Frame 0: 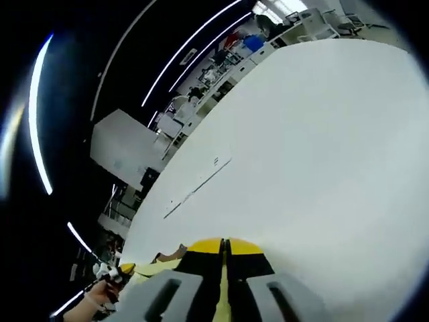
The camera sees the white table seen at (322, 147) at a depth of 0.113 meters.
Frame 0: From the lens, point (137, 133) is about 2.655 meters away.
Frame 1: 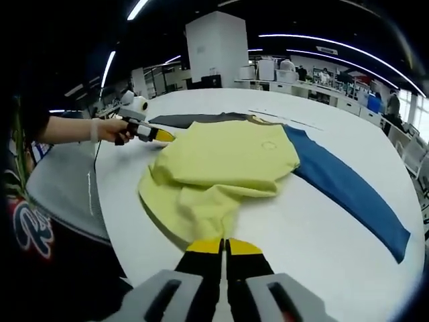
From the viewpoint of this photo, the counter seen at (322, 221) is 0.144 meters away.
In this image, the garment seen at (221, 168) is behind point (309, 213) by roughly 0.065 meters.
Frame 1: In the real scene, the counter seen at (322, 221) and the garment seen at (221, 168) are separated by 0.169 meters, point to point.
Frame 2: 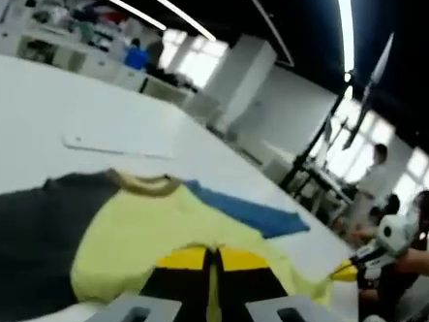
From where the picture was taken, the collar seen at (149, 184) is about 0.317 meters away.
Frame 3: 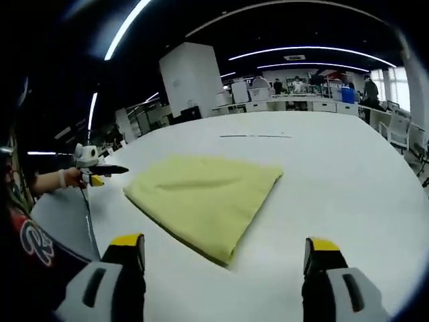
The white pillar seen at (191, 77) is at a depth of 2.390 meters.
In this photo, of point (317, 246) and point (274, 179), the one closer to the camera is point (317, 246).
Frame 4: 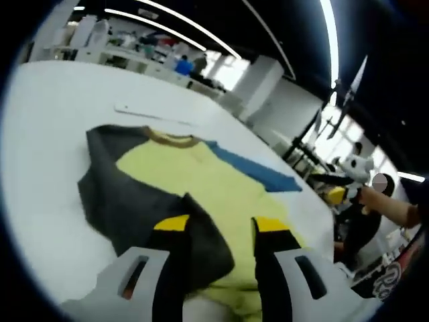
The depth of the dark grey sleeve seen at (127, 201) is 0.118 meters.
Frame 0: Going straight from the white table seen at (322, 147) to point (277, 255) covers 0.108 meters.
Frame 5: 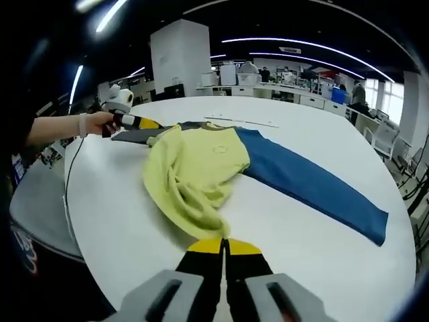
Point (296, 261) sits 0.115 meters from the camera.
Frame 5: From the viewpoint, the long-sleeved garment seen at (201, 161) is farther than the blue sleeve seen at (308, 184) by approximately 0.060 meters.
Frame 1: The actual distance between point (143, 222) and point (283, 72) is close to 2.504 meters.
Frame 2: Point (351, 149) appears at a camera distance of 3.744 meters.
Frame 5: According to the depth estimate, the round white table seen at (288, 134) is 0.375 meters from the camera.
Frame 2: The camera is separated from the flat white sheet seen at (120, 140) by 0.404 meters.
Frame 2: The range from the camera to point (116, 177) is 0.279 meters.
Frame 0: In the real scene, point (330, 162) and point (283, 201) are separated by 0.057 meters, point to point.
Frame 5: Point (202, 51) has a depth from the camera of 2.326 meters.
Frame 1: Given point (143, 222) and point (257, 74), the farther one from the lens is point (257, 74).
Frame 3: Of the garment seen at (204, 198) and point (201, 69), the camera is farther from point (201, 69).
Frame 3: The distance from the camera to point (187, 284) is 0.114 meters.
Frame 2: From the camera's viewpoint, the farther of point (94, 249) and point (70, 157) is point (70, 157).
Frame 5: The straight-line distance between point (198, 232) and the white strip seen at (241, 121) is 0.425 meters.
